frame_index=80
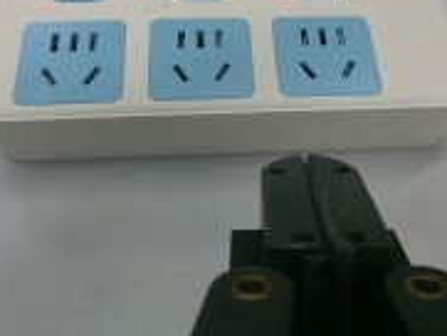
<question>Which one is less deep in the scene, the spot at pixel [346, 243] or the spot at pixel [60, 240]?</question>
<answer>the spot at pixel [346, 243]</answer>
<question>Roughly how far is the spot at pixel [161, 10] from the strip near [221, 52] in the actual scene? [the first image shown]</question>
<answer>2.8cm</answer>
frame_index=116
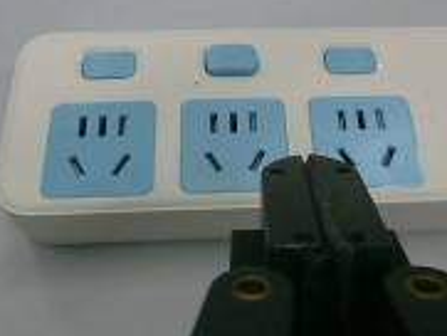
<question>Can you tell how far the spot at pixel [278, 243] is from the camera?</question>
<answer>8.4cm</answer>
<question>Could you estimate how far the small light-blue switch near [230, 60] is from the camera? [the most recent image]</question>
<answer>18.4cm</answer>
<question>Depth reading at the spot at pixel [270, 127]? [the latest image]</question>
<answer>17.5cm</answer>
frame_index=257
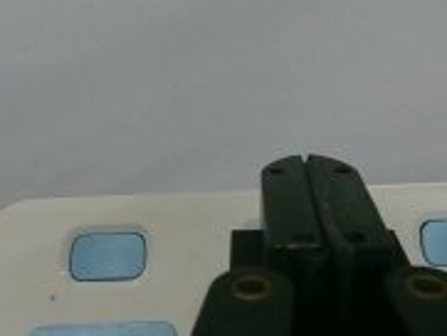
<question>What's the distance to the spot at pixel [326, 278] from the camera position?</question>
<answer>7.9cm</answer>
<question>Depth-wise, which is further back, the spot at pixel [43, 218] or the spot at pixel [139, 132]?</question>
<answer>the spot at pixel [139, 132]</answer>
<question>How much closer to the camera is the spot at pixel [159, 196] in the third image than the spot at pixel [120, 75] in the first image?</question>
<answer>4.1cm</answer>
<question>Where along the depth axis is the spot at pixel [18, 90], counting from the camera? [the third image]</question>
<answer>18.5cm</answer>
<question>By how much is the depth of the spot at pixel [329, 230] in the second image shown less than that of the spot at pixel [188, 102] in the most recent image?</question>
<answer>9.2cm</answer>
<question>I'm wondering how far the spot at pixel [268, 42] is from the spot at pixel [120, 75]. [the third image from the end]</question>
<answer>5.1cm</answer>
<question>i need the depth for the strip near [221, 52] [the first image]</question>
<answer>18.1cm</answer>
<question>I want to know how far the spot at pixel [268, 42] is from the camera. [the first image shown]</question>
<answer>18.3cm</answer>
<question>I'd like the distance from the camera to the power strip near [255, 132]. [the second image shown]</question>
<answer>17.4cm</answer>
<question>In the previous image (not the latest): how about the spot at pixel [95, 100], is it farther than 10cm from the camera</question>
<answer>yes</answer>
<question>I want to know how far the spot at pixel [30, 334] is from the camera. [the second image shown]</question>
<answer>17.4cm</answer>
